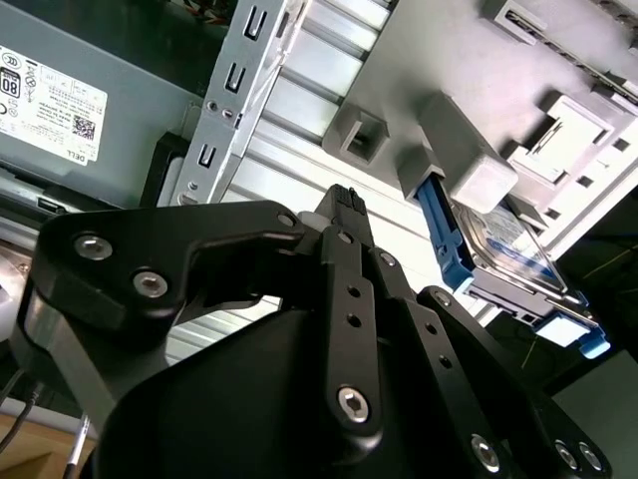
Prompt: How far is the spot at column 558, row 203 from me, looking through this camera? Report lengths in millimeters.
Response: 376 mm.

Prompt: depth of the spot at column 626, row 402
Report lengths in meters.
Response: 1.529 m.

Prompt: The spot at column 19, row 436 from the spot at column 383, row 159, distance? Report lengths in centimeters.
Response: 104.7 cm.

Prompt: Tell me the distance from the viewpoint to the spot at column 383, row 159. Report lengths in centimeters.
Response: 35.5 cm.

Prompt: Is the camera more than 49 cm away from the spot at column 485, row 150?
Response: No.

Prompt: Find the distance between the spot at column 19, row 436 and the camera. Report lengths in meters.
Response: 0.886 m.

